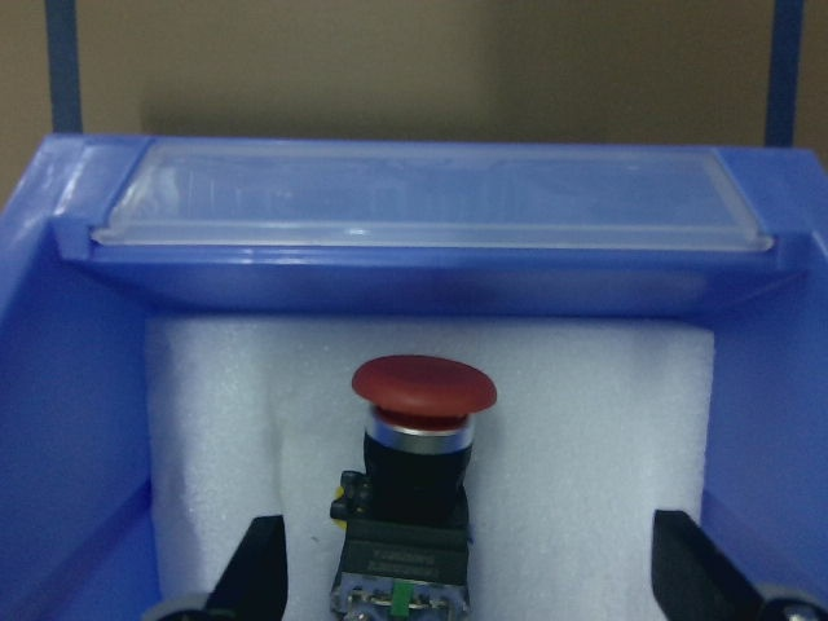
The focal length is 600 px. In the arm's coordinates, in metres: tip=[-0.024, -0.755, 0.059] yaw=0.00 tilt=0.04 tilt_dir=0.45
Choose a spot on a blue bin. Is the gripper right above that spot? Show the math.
Blue bin: pixel (124, 229)
Where the gripper would land: (464, 528)
Error right in the picture ~ -0.078 m
Error up in the picture ~ 0.080 m
Picture right, in the arm's axes = (cos(yaw), sin(yaw)) = (cos(0.00), sin(0.00)) = (1.000, 0.000)
Picture up, in the arm's axes = (-sin(yaw), cos(yaw)) = (0.000, 1.000)
Move = error right * picture right + error up * picture up = -0.078 * (1.000, 0.000) + 0.080 * (0.000, 1.000) = (-0.078, 0.080) m
Goal = tip + move = (-0.024, -0.755) + (-0.078, 0.080) = (-0.102, -0.675) m
Length of the move = sqrt((-0.078)**2 + 0.080**2) = 0.112 m
Lined up (within 0.02 m)? 0.112 >= 0.02, so no
